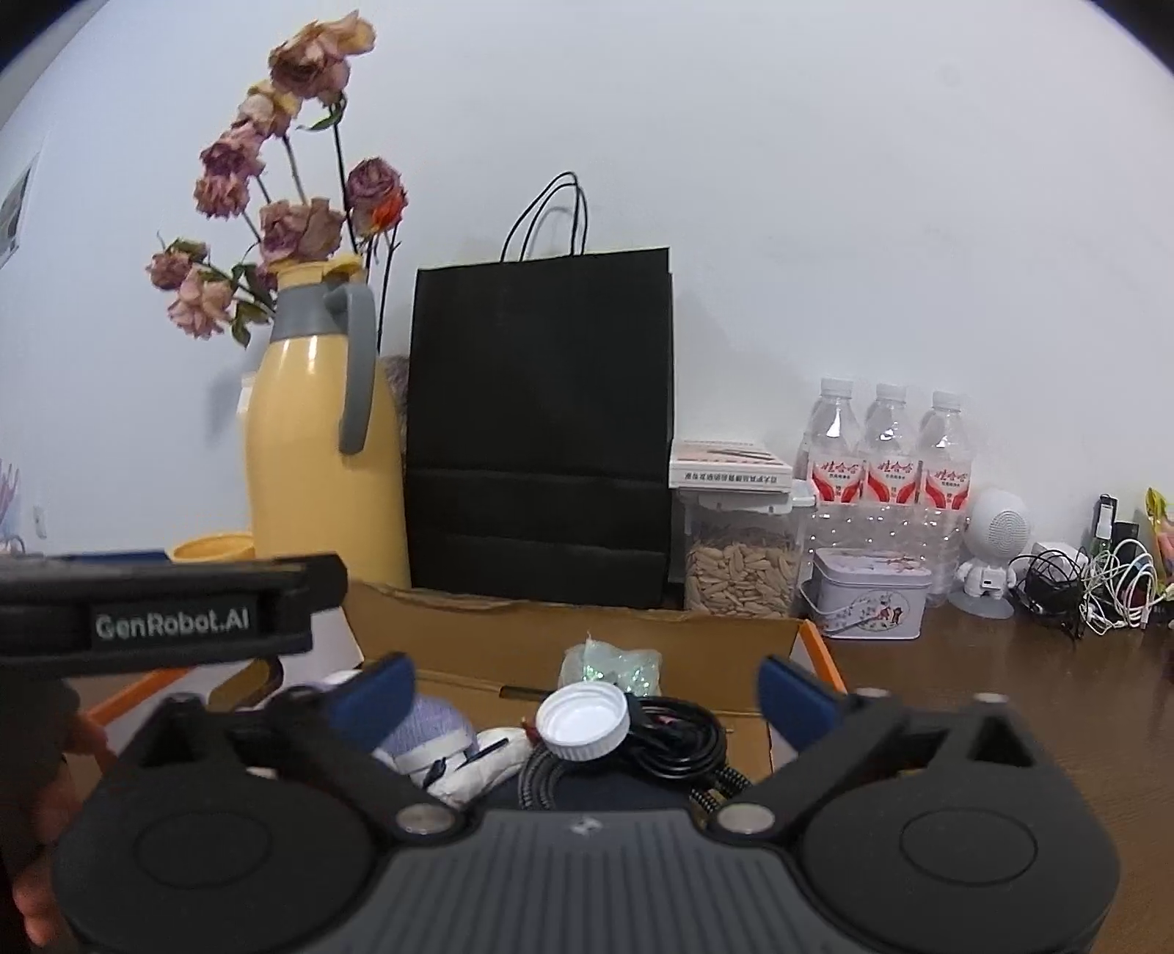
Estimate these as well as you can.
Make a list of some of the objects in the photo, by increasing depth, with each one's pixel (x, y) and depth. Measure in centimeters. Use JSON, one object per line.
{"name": "white plastic cap", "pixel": [582, 721], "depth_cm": 16.8}
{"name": "black coiled cable", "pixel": [668, 740], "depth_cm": 17.7}
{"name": "clear plastic bag", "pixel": [635, 672], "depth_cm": 28.8}
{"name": "cardboard box", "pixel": [492, 659], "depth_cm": 35.7}
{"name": "yellow thermos jug", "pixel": [323, 466], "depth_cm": 37.7}
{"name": "dried rose", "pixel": [377, 196], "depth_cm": 38.3}
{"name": "dried rose", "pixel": [311, 232], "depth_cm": 39.1}
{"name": "dried rose", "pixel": [201, 304], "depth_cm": 40.0}
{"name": "dried rose", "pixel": [221, 197], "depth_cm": 40.5}
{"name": "dried rose", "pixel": [167, 270], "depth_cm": 44.9}
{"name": "clear plastic jar", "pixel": [745, 552], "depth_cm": 45.2}
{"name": "clear plastic bottle", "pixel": [946, 455], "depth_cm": 47.1}
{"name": "black paper bag", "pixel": [540, 398], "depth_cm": 47.9}
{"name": "clear plastic bottle", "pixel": [891, 461], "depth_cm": 48.2}
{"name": "white plastic cap", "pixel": [833, 387], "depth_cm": 49.5}
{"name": "clear plastic bottle", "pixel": [829, 457], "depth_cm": 49.6}

